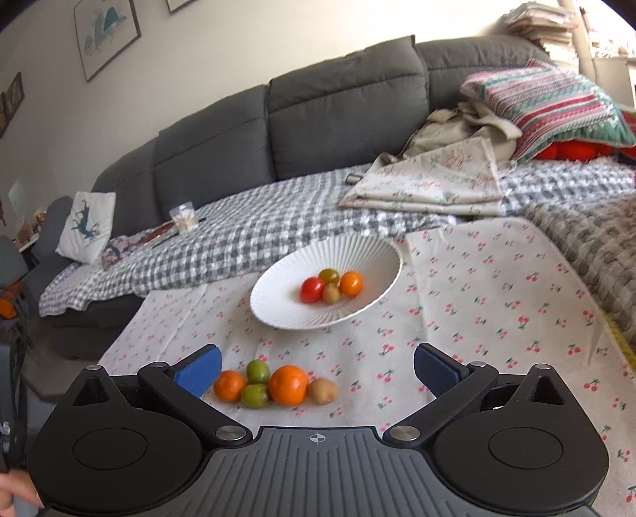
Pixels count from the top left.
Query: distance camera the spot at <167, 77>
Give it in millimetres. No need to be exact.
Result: The z-distance from the camera to the spot at <167, 77> is 1100 mm.
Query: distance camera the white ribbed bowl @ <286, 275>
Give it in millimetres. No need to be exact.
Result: The z-distance from the camera to the white ribbed bowl @ <286, 275> is 469 mm.
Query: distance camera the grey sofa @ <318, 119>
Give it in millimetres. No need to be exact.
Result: The z-distance from the camera to the grey sofa @ <318, 119> is 907 mm.
